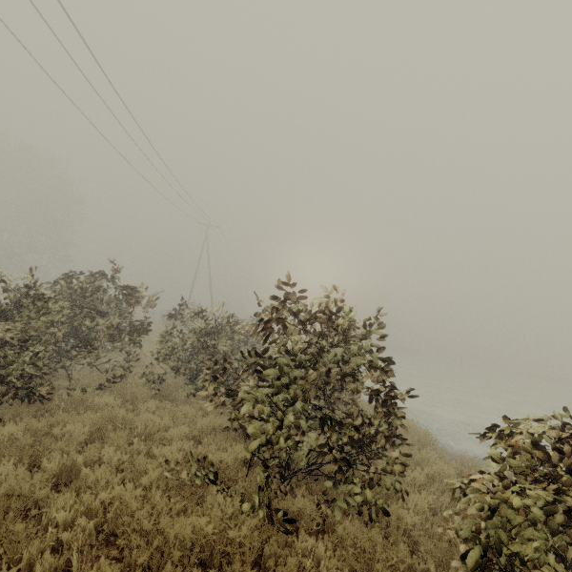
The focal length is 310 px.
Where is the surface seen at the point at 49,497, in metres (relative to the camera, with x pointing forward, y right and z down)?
(4.54, -3.47, 3.10)

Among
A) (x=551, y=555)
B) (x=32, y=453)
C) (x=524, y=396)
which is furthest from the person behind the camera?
(x=524, y=396)

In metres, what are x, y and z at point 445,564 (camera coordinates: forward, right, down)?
(4.34, 2.24, 3.92)

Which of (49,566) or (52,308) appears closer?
(49,566)

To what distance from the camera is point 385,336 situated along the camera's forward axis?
4461 mm

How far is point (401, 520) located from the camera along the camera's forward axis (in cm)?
488

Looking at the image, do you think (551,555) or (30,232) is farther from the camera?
(30,232)

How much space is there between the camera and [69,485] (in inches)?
197

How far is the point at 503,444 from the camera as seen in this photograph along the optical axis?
339 centimetres

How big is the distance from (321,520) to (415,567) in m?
1.43

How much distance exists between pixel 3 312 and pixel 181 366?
13.8 ft

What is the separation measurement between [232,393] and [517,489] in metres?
3.95

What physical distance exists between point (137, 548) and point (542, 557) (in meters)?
4.40

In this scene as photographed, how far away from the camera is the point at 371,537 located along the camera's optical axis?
4365 mm

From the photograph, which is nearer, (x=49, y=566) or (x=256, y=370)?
(x=49, y=566)

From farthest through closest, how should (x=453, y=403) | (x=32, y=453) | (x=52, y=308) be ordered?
(x=453, y=403), (x=52, y=308), (x=32, y=453)

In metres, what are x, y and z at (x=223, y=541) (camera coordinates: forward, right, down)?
(4.05, -0.81, 3.36)

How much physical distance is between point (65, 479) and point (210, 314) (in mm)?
4934
